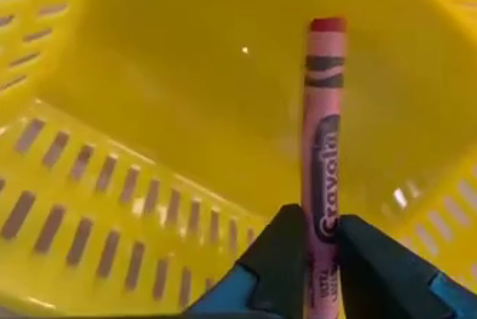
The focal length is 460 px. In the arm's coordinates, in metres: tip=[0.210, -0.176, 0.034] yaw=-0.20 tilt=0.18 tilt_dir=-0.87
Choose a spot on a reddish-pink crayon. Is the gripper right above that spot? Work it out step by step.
Reddish-pink crayon: at (322, 179)
Spot straight below the gripper: (303, 147)
Gap right in the picture ≈ -0.004 m
Gap up in the picture ≈ 0.016 m, after correcting for the viewing angle (in raw pixels, the point is below the landing spot)
Picture right, in the arm's axes = (cos(yaw), sin(yaw)) = (cos(-0.20), sin(-0.20)) = (0.980, -0.199)
Picture up, in the arm's axes = (-sin(yaw), cos(yaw)) = (0.199, 0.980)
Move = gap right × picture right + gap up × picture up = -0.004 × (0.980, -0.199) + 0.016 × (0.199, 0.980) = (-0.001, 0.016) m
Target = tip + move = (0.210, -0.176) + (-0.001, 0.016) = (0.209, -0.160) m
Distance to move = √((-0.001)² + 0.016²) = 0.016 m
Lined up (within 0.02 m)? 0.016 < 0.02, so yes
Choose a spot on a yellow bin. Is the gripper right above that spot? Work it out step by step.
Yellow bin: at (109, 108)
Spot straight below the gripper: (303, 147)
Gap right in the picture ≈ -0.056 m
Gap up in the picture ≈ 0.017 m
Picture right, in the arm's axes = (cos(yaw), sin(yaw)) = (cos(-0.20), sin(-0.20)) = (0.980, -0.199)
Picture up, in the arm's axes = (-sin(yaw), cos(yaw)) = (0.199, 0.980)
Move = gap right × picture right + gap up × picture up = -0.056 × (0.980, -0.199) + 0.017 × (0.199, 0.980) = (-0.051, 0.028) m
Target = tip + move = (0.210, -0.176) + (-0.051, 0.028) = (0.159, -0.148) m
Distance to move = √((-0.051)² + 0.028²) = 0.058 m
Lined up (within 0.02 m)? 0.058 ≥ 0.02, so no
